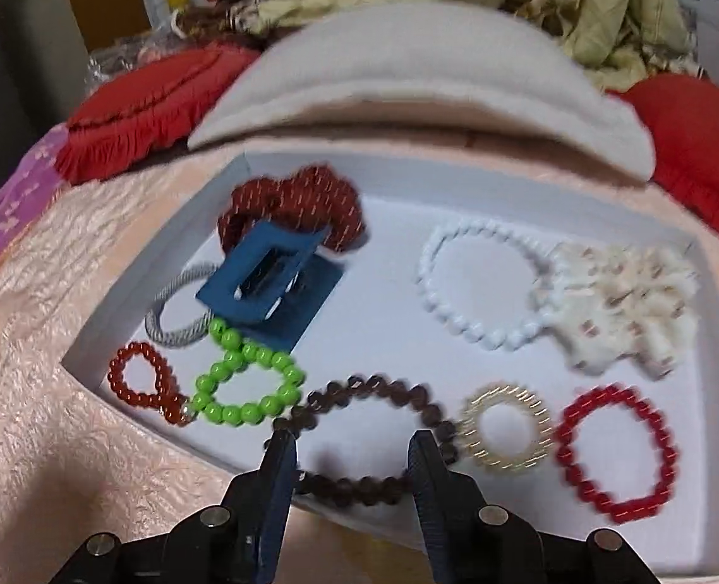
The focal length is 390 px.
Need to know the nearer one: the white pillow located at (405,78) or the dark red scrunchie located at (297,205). dark red scrunchie
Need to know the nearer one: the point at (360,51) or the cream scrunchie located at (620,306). cream scrunchie located at (620,306)
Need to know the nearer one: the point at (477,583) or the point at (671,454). point at (477,583)
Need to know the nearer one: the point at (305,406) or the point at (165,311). point at (305,406)
